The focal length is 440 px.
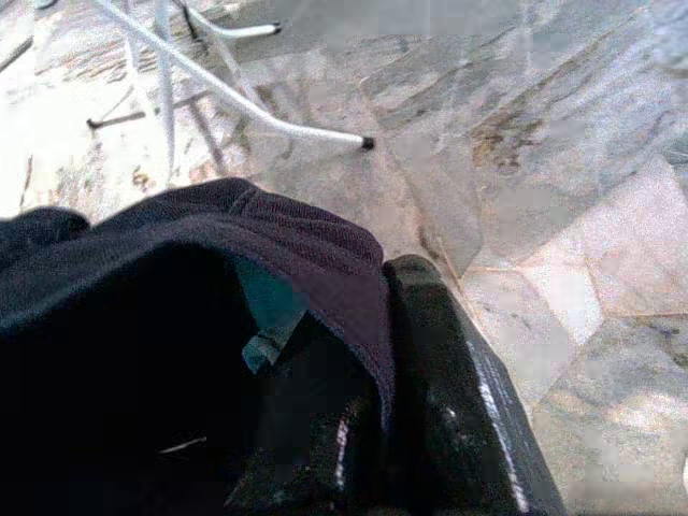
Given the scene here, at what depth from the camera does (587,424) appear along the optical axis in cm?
69.1

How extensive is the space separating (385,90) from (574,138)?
0.446 metres

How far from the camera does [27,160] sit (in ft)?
3.826

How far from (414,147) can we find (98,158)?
80.4 centimetres

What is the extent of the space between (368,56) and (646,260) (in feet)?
2.632

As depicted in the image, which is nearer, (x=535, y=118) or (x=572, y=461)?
(x=572, y=461)

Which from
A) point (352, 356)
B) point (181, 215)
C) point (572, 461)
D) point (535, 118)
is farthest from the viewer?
point (535, 118)

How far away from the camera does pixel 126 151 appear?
1119mm

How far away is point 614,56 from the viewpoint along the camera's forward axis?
1031 mm

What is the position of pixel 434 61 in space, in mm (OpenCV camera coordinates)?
(227, -482, 1103)

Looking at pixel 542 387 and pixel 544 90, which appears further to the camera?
pixel 544 90

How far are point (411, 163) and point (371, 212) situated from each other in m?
0.149

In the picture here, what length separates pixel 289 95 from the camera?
1.122m

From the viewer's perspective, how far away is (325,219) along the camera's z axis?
9.6 centimetres

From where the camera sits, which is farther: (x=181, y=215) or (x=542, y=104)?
(x=542, y=104)

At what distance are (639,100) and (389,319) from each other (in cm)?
115.2

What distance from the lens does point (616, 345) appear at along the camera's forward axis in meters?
0.739

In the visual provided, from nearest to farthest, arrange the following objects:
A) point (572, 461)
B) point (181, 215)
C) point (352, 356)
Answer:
point (352, 356)
point (181, 215)
point (572, 461)

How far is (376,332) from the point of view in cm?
6.1

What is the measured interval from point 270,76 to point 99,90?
51.6 cm

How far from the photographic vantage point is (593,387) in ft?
2.340

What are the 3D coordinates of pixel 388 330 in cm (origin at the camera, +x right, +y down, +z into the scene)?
(0.6, 1.1, 6.5)

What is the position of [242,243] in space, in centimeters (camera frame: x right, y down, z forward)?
(-1.7, -0.2, 7.3)
